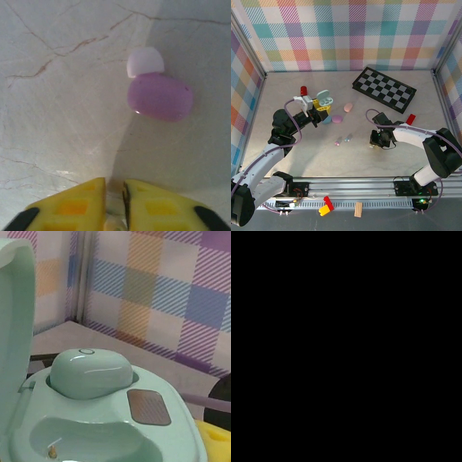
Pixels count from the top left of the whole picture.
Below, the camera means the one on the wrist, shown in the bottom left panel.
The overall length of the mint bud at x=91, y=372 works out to 2.0 cm.
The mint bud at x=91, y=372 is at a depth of 8.2 cm.
